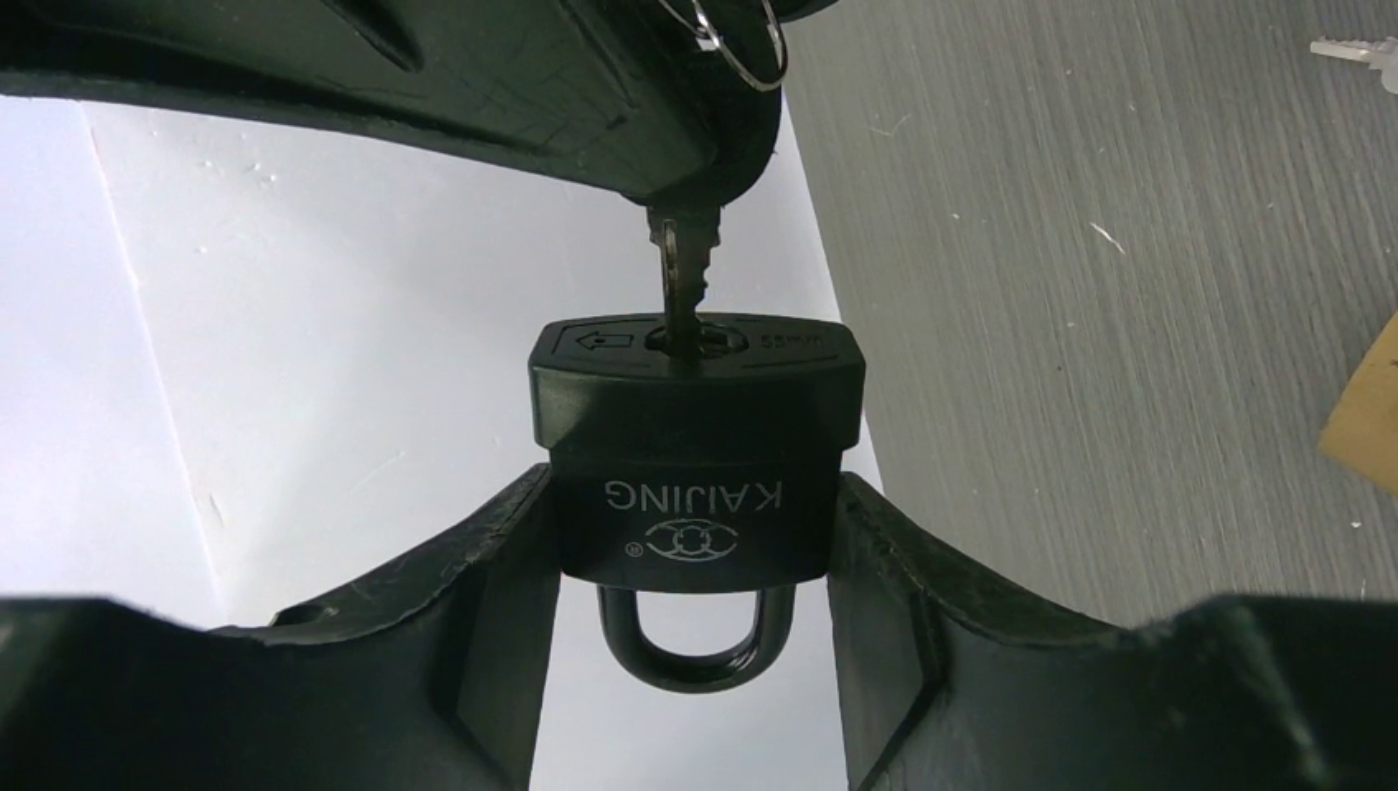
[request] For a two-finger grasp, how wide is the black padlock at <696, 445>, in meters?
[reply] 0.051
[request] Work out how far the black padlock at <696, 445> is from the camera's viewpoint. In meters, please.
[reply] 0.118
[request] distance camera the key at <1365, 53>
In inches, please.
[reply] 9.2
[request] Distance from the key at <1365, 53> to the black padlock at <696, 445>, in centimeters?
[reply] 27.6
